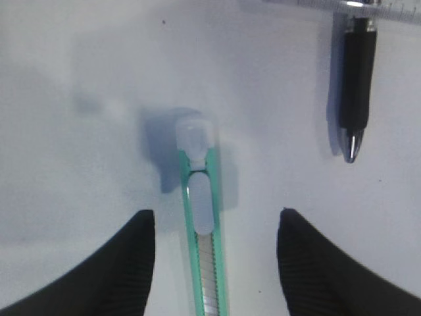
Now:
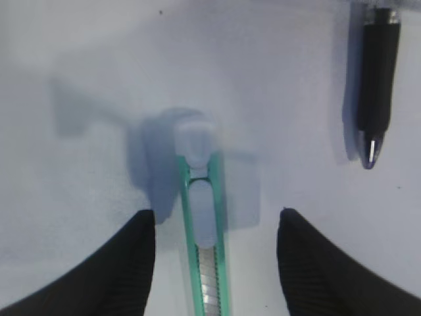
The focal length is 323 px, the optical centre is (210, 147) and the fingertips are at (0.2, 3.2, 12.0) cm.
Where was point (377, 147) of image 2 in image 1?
[357, 144]
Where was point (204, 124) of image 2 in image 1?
[202, 122]
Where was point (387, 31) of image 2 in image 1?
[365, 39]
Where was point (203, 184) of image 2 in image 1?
[201, 175]
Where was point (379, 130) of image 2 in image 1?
[359, 128]
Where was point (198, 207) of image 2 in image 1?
[197, 196]
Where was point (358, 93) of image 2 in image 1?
[340, 95]
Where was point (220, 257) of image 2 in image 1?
[216, 244]
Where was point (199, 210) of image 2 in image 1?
[198, 199]
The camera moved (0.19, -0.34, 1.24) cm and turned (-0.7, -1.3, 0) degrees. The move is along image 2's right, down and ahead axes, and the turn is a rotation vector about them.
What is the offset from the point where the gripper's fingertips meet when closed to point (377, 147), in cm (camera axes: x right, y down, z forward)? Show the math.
Same point in image 1: (357, 144)
Lens distortion: small
With the camera's turn undone = (357, 144) rotated by (0.7, 1.3, 0) degrees = (366, 140)
Disparity in x = 366 - 377 = -11 px
Pixels from centre = 366 - 210 = 156 px
Depth = (focal length * move right - pixels from centre * move ahead) / disparity = (323 * 0.19 - 156 * 1.24) / (-11) = (61.37 - 193.44) / (-11) = -132.07 / (-11) = 12.0 cm
Right of the camera = (x - centre x) * depth / focal length = (377 - 210) * 12.0 / 323 = 6.2 cm
Down from the camera = (y - centre y) * depth / focal length = (147 - 147) * 12.0 / 323 = 0.0 cm
From the fingertips = (right, down, depth) - fingertips = (6.2, 0.0, 12.0) - (0.2, 3.2, 12.0) = (6.0, -3.2, 0.0) cm
Between the fingers? no
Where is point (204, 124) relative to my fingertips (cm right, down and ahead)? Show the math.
Same point in image 1: (202, 122)
Lens distortion: small
With the camera's turn undone = (202, 122) rotated by (0.7, 1.3, 0) degrees = (209, 118)
Disparity in y = 118 - 124 = -6 px, too small to triangulate
Depth by eye: about 11.4 cm
Right of the camera = (x - centre x) * depth / focal length = (204 - 210) * 11.4 / 323 = -0.2 cm
Down from the camera = (y - centre y) * depth / focal length = (124 - 147) * 11.4 / 323 = -0.8 cm
From the fingertips = (right, down, depth) - fingertips = (-0.2, -0.8, 11.4) - (0.2, 3.2, 12.0) = (-0.4, -4.0, -0.6) cm
Between the fingers? no
